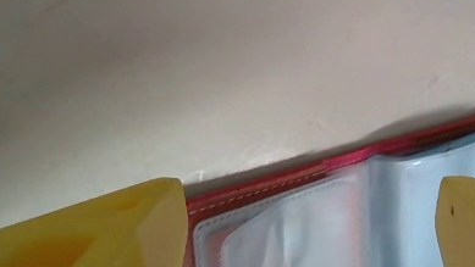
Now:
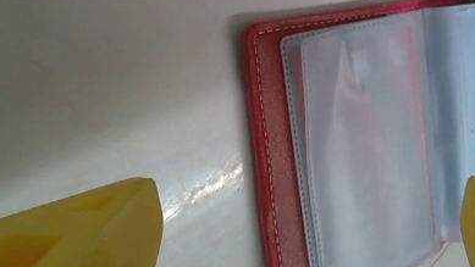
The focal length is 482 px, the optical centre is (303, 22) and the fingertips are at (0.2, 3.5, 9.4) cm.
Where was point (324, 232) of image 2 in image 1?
out of view
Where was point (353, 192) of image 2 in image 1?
out of view
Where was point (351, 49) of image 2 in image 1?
[281, 226]
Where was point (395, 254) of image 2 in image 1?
out of view
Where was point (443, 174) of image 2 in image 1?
out of view
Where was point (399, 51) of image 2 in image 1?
[339, 217]
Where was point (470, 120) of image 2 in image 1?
out of view
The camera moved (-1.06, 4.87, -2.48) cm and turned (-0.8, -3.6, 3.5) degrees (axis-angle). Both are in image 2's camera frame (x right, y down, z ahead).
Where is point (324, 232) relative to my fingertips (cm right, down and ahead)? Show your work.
Same point in image 1: out of view, so can't triangulate
Estimated depth: about 16.3 cm
Right of the camera = (x - centre x) * depth / focal length = (324 - 303) * 16.3 / 482 = 0.7 cm
Down from the camera = (y - centre y) * depth / focal length = (232 - 22) * 16.3 / 482 = 7.1 cm
Offset = (right, down, depth) - fingertips = (0.7, 7.1, 16.3) - (0.2, 3.5, 9.4) = (0.5, 3.6, 6.9) cm
Is that point where the fingertips would close? no
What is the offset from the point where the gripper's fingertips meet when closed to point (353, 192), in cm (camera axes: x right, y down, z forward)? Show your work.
Same point in image 1: out of view, so can't triangulate
Estimated depth: about 17.0 cm
Right of the camera = (x - centre x) * depth / focal length = (353 - 303) * 17.0 / 482 = 1.8 cm
Down from the camera = (y - centre y) * depth / focal length = (192 - 22) * 17.0 / 482 = 6.0 cm
Offset = (right, down, depth) - fingertips = (1.8, 6.0, 17.0) - (0.2, 3.5, 9.4) = (1.6, 2.5, 7.6) cm
Is that point where the fingertips would close? no
